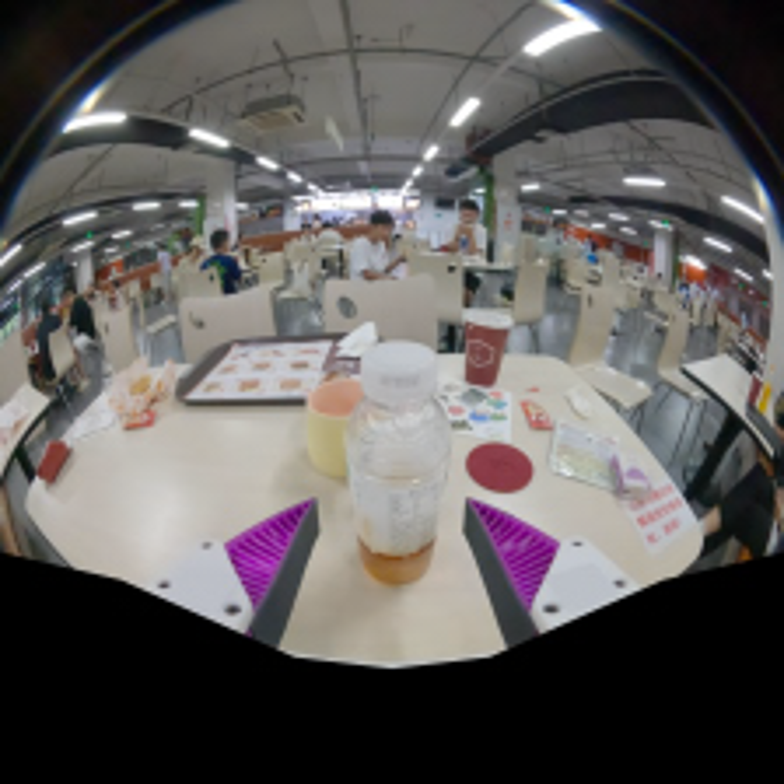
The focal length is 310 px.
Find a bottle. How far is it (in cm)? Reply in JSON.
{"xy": [397, 439], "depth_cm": 15.9}
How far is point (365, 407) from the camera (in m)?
0.170
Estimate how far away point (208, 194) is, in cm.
526.7
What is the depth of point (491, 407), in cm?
48.4
